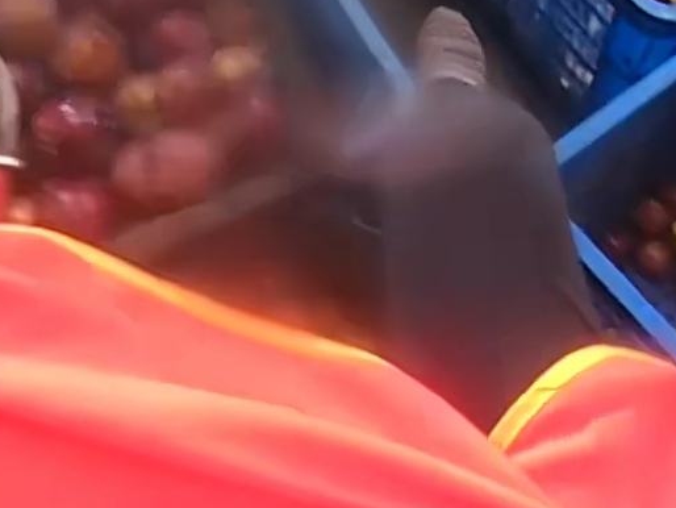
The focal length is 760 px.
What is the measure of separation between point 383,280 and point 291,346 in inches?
4.03

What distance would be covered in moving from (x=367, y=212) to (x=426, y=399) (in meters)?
0.145

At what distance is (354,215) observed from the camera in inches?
20.24

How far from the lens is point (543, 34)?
2.780ft

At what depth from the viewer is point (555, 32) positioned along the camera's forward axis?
2.703 feet

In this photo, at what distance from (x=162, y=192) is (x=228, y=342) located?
0.182 m

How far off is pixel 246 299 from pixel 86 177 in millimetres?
162

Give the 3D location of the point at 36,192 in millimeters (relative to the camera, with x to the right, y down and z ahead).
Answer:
(-206, -46, 572)

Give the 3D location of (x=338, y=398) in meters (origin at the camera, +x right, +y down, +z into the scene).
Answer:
(0.003, 0.072, 0.410)

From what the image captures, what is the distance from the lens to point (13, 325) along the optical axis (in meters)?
0.355

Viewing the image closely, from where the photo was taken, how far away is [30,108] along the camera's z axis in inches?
22.10

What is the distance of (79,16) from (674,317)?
0.670 metres

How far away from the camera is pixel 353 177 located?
518 mm

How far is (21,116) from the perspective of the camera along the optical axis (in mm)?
560

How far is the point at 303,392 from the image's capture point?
407mm

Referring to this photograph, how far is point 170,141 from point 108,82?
0.241 ft

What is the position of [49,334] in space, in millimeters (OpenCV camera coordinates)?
(-121, 32, 362)

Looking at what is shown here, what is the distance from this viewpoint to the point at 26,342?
1.173 ft
